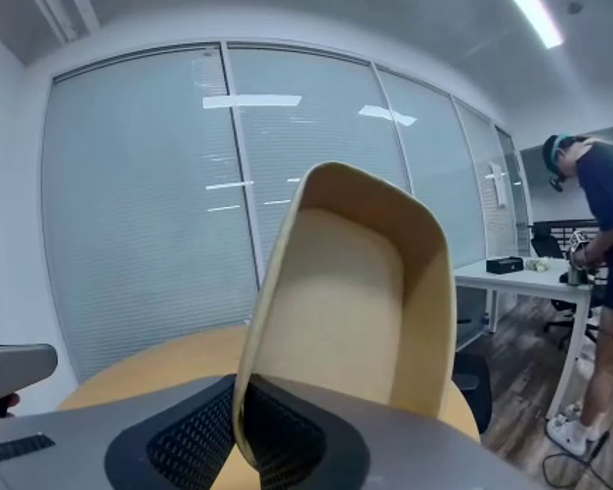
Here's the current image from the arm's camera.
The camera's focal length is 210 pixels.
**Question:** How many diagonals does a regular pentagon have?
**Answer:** A regular pentagon has five diagonals.

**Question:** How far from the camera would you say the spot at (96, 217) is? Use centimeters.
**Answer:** 67.2

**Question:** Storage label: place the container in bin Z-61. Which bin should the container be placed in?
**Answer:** The container should go in bin Z-61.

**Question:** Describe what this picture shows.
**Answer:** A gripper holds a tan, open container by its edge in an office-like room with large blind-covered glass panels, while a person stands at a white table on the right.

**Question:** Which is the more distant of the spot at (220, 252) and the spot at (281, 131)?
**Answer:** spot at (281, 131)

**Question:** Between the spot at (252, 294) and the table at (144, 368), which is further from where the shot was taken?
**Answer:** spot at (252, 294)

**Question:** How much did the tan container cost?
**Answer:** Can't tell from the photo.

